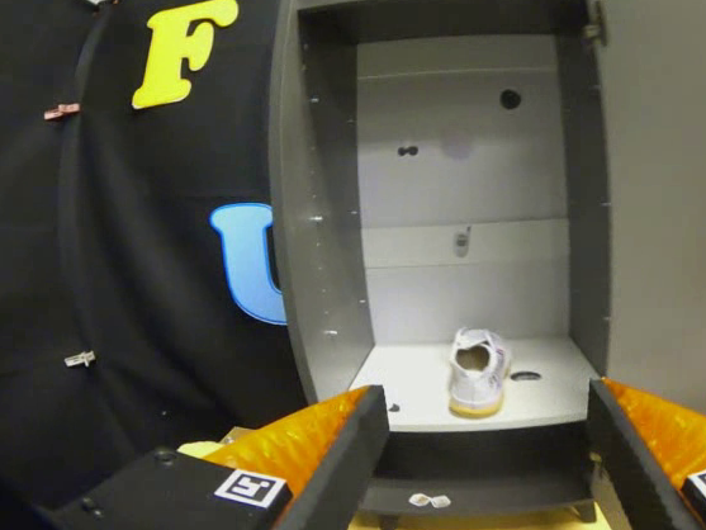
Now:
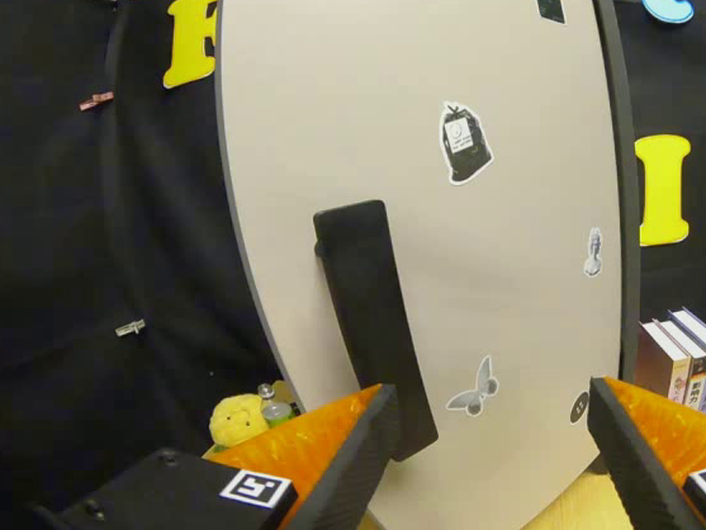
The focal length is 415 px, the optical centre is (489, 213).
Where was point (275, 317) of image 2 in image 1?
moved
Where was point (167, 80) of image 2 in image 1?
[137, 100]
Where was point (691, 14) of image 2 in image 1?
hidden
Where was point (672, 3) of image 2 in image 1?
hidden
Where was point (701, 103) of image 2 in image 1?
hidden
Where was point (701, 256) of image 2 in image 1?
hidden
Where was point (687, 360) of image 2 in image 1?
hidden
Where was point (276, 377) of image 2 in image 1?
[233, 426]
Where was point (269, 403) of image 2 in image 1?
hidden
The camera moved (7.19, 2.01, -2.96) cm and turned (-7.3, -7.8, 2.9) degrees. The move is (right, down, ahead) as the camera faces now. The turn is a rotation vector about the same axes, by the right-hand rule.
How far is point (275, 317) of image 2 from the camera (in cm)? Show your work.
Match in image 1: it moved, so can't triangulate
Estimated depth ≈ 14.1 cm
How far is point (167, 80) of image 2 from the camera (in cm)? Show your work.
Match in image 1: (137, 100)
Lens distortion: too large to triangulate
Estimated depth ≈ 71.7 cm
